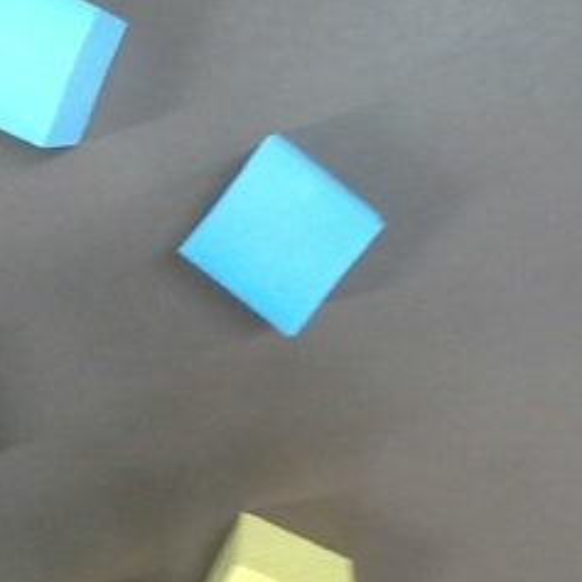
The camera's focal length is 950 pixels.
To grab the light blue block at (286, 232) from the side while staying clear of the light blue matte foam cube at (13, 52), approach from its left or right side, camera's view? Right.
If someone viewed this photo upside down, would the light blue matte foam cube at (13, 52) look higher than the light blue block at (286, 232) to them? No.
